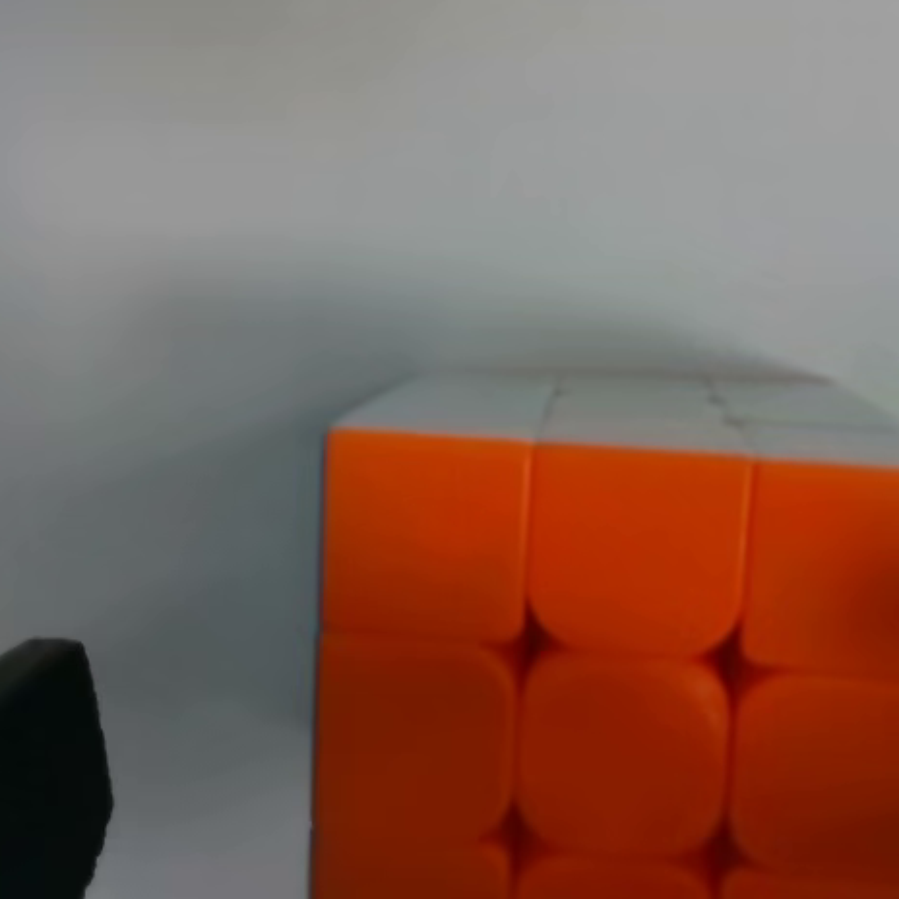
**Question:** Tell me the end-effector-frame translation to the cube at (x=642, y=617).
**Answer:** Approximately 0.004 m right, 0.023 m up and 0.018 m back.

